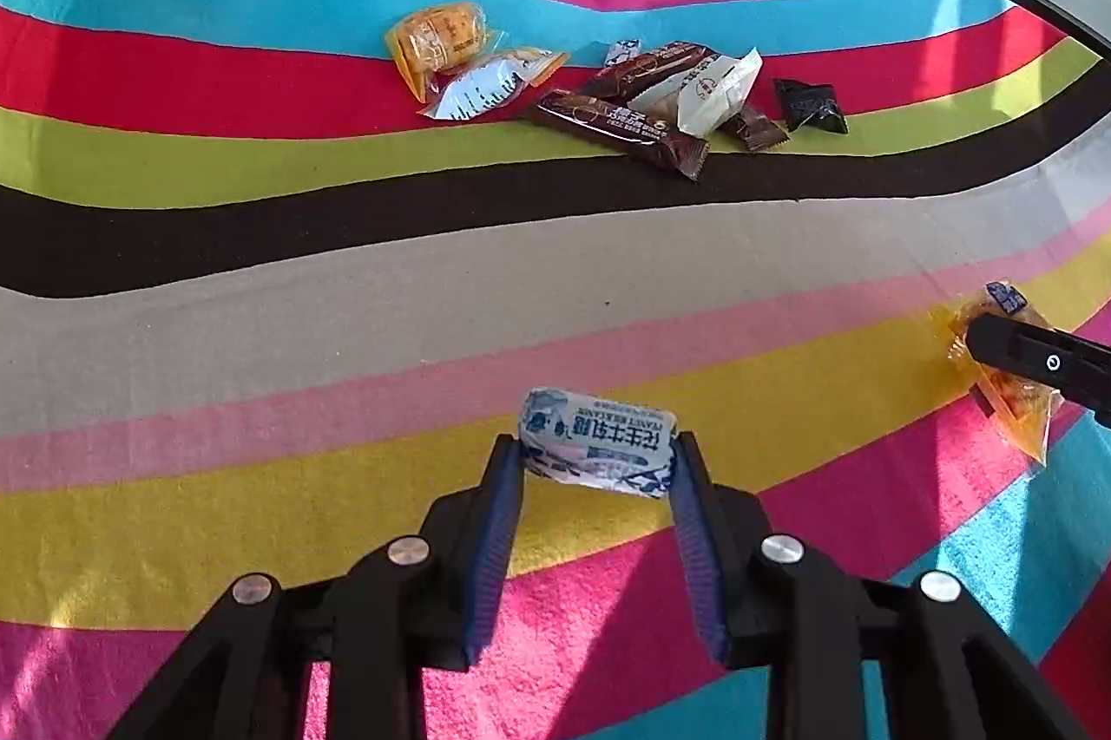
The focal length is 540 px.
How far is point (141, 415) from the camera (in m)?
0.120
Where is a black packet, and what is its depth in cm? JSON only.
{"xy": [808, 107], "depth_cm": 31.3}
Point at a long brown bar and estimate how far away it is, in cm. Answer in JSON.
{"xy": [617, 131], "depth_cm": 25.2}
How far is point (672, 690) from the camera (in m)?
0.102
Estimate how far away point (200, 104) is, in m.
0.196
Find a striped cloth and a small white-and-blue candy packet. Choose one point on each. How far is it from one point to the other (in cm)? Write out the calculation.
Striped cloth: pixel (254, 287), depth ≈ 16.3 cm
Small white-and-blue candy packet: pixel (597, 449), depth ≈ 11.1 cm
Difference across the image ≈ 12.9 cm
Depth difference = 16.3 - 11.1 = 5.2 cm
Straight-line distance = √(difference across the image² + depth difference²) = √(12.9² + 5.2²) = 13.9 cm
